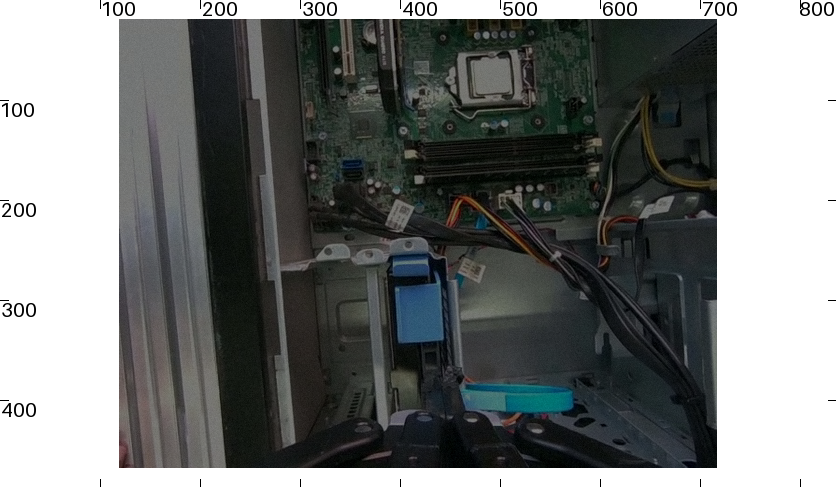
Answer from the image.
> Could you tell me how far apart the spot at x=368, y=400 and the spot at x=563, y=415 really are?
That's roughly 150mm.
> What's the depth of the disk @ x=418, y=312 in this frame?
About 169mm from the camera.
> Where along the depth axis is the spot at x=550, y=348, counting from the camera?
334mm, roughly.
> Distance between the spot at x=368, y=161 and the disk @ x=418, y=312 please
Looks like 175mm.
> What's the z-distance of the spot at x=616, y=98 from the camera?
I'd estimate 309mm.
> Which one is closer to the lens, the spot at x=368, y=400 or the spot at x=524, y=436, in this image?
That would be the spot at x=524, y=436.
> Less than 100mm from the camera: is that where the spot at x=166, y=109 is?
no
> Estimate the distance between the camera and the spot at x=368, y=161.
307mm.
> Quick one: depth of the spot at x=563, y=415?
I'd say 279mm.
